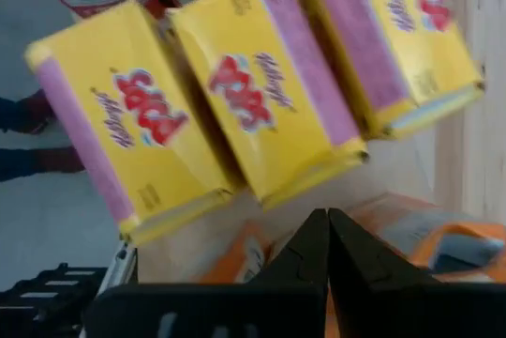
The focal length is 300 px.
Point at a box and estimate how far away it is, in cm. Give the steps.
Location: (127, 112)
Opposite edges: (83, 21), (190, 220)
Apparent span = √((190 - 83)² + (220 - 21)²) = 226 px
Physical span ≈ 7.0 cm
Distance = focal length · physical span / apparent span = 300 · 7.0 / 226 = 9.3 cm
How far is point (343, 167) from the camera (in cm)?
10.3
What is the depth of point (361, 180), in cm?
22.3
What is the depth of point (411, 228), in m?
0.122
